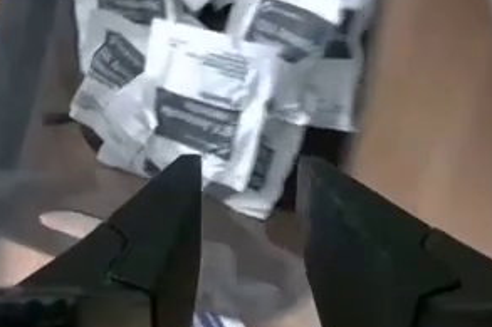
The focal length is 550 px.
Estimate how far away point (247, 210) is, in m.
0.212
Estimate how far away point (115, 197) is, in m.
0.224
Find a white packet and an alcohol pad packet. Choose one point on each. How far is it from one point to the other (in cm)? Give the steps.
White packet: at (287, 17), depth ≈ 19.8 cm
Alcohol pad packet: at (212, 72), depth ≈ 20.1 cm
Gap across the image ≈ 3.4 cm
Depth gap = 20.1 - 19.8 = 0.3 cm
Distance = √(gap across the image² + depth gap²) = √(3.4² + 0.3²) = 3.4 cm
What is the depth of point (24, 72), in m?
0.240
